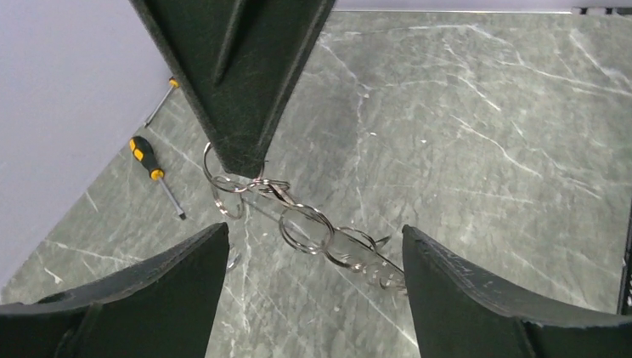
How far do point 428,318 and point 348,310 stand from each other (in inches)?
10.53

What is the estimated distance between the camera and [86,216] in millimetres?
572

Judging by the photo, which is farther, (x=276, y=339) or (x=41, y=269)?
(x=41, y=269)

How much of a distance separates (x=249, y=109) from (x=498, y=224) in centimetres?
31.9

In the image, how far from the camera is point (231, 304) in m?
0.405

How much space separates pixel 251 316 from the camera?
0.389 m

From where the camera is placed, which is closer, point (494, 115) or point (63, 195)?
point (494, 115)

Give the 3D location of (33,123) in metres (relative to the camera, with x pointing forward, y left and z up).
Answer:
(0.537, 0.404, 0.079)

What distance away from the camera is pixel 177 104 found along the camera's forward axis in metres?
0.668

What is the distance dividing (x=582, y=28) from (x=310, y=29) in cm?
52.7

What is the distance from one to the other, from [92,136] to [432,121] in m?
0.532

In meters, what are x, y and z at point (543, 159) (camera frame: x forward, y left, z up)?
(0.384, -0.245, 0.021)

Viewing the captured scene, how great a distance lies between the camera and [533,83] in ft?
1.459

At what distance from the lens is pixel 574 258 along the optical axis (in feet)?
1.047

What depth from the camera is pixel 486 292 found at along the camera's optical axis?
0.079 metres

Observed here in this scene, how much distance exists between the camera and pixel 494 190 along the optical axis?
382 mm

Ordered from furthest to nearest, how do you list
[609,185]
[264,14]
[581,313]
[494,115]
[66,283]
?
[66,283], [494,115], [609,185], [264,14], [581,313]

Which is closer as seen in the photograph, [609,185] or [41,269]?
[609,185]

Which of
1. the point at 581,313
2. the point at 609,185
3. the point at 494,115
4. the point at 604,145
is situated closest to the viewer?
the point at 581,313

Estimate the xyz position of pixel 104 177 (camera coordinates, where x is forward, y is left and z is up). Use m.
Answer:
(0.613, 0.347, 0.003)

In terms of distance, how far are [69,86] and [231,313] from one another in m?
0.431

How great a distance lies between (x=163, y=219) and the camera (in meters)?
0.513

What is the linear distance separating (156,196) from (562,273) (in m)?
0.514
